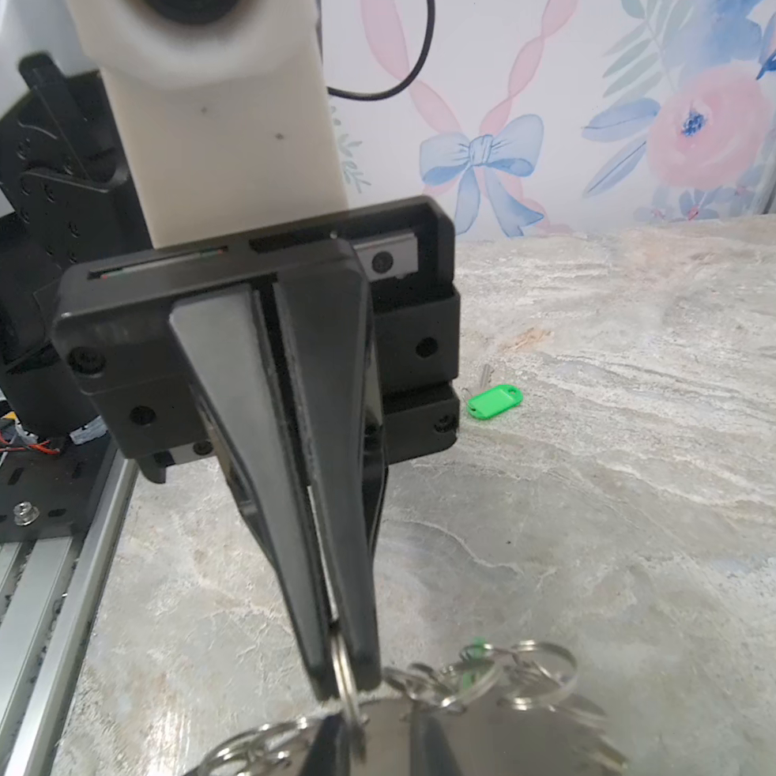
Query: If we only count the gripper's forward direction, how far is the spot at (495,401) from the fingertips, in mm? Format: JSON
Result: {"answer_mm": 304}
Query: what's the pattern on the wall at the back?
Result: it has pastel flowers, leaves and a blue bow with pink ribbons on a pale background.
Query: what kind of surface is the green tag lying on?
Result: a grey, marble-look tabletop
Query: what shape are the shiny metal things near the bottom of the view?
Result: round rings
